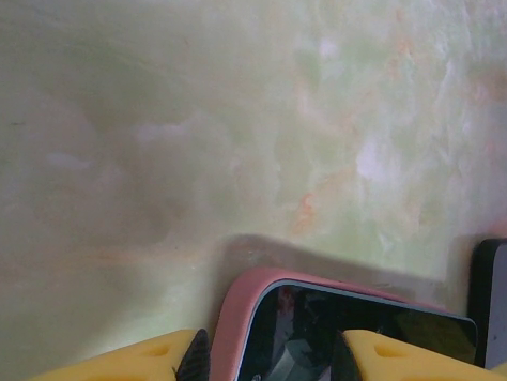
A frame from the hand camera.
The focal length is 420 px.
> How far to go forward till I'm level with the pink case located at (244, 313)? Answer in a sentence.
It's 1.3 cm.
